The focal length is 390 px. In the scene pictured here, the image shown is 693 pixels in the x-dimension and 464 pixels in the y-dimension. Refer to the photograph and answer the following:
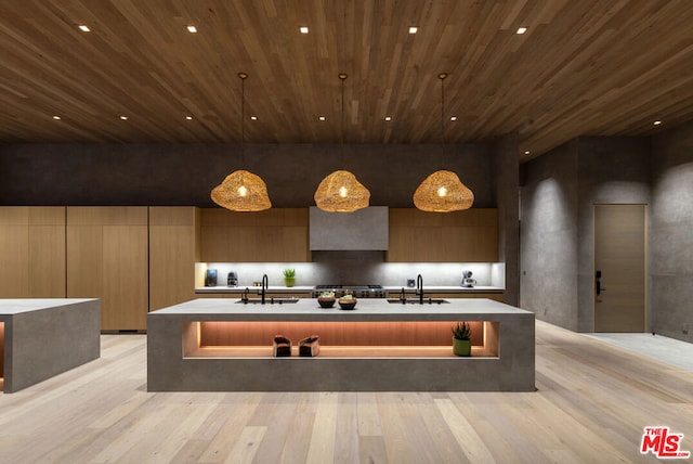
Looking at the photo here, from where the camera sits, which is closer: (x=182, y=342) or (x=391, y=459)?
(x=391, y=459)

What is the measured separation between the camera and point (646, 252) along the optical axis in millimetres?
6902

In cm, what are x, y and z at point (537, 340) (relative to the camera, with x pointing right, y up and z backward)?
(308, -175, -631)

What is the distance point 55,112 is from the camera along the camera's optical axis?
5.54m

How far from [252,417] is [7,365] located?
2.73 meters

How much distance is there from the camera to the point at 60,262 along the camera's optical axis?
6660 mm

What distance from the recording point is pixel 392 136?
6.80 m

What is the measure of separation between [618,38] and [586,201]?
13.3ft

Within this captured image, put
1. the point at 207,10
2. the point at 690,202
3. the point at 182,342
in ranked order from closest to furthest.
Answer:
1. the point at 207,10
2. the point at 182,342
3. the point at 690,202

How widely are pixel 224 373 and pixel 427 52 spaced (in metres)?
3.79

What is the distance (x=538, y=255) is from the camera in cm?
846

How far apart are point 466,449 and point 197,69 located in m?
4.37

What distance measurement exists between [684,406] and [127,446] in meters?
4.80

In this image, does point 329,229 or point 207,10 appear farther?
point 329,229

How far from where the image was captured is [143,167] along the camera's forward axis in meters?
7.29

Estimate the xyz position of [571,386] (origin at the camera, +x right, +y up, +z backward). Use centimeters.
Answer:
(238, -164, -416)

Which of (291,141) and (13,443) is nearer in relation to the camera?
(13,443)

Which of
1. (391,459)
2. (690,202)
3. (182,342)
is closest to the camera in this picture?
(391,459)

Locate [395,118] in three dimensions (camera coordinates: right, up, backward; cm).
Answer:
(74, 169, -585)

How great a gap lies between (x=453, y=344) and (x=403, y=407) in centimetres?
98

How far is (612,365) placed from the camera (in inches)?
193

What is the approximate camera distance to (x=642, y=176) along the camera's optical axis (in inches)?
272

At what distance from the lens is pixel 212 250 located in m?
6.91
